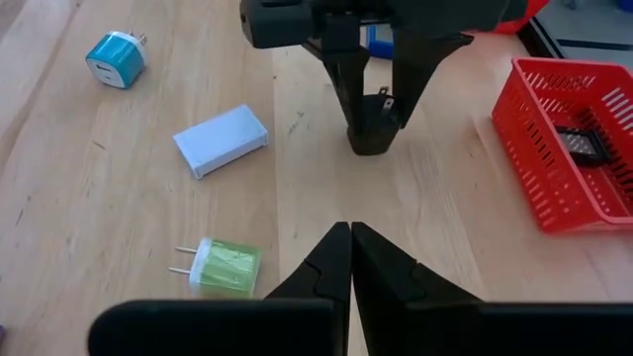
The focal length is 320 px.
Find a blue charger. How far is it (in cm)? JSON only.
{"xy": [115, 53], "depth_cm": 24.9}
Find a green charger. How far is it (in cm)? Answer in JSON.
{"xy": [223, 267], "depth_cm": 17.8}
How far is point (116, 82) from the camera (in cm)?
26.2
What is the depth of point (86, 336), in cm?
18.3
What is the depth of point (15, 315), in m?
0.18
